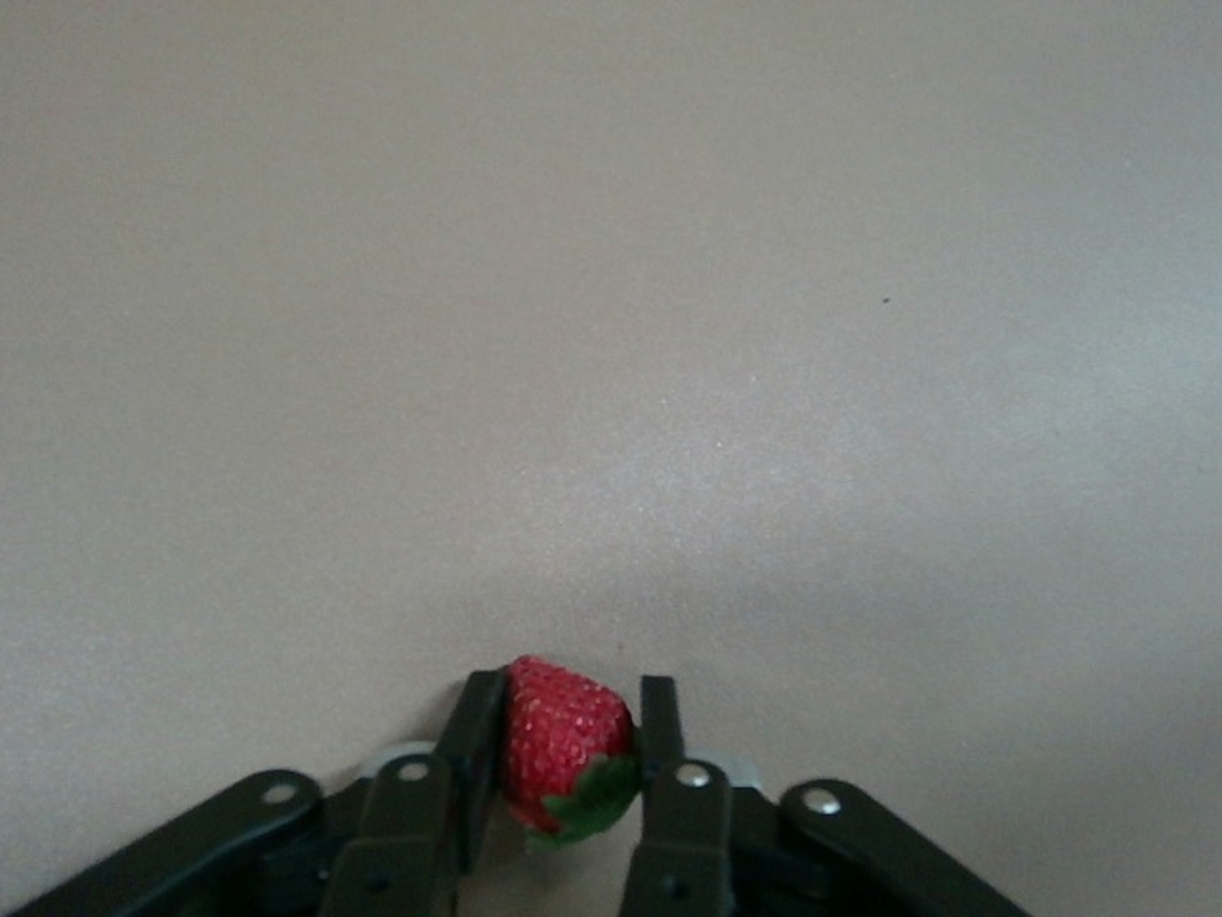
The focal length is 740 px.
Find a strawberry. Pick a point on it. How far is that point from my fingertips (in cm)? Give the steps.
Where the fingertips would meet: at (570, 746), depth ≈ 16.4 cm
Strawberry: at (569, 772), depth ≈ 13.4 cm
Forward = object depth − fingertip depth = 13.4 − 16.4 = -3.0 cm
Right of the fingertips ≈ 0.2 cm
Down from the fingertips ≈ -0.7 cm
Straight-line distance = √(forward² + right² + down²) = √((-3.0)² + 0.2² + (-0.7)²) = 3.1 cm
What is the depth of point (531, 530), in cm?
17.2
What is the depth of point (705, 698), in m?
0.173
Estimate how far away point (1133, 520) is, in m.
0.226
